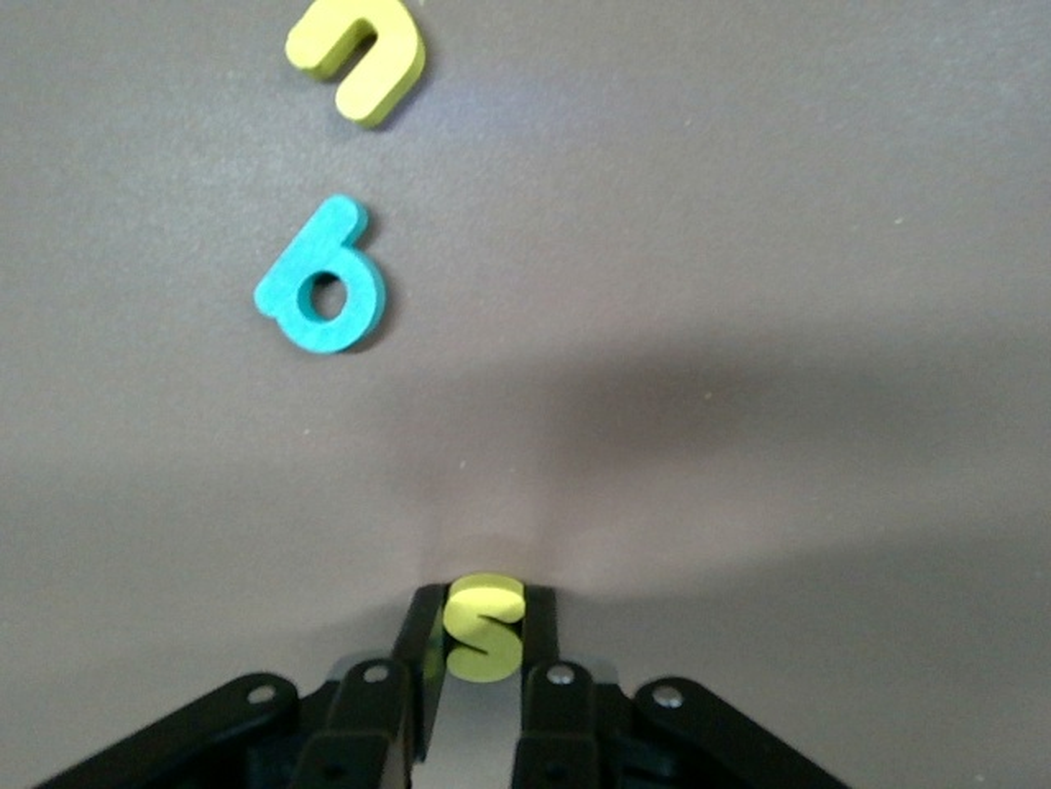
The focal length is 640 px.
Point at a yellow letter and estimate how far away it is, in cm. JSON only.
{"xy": [483, 600], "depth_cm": 14.9}
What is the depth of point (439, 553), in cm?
15.7
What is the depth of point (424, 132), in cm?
14.1
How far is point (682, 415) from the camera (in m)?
0.148
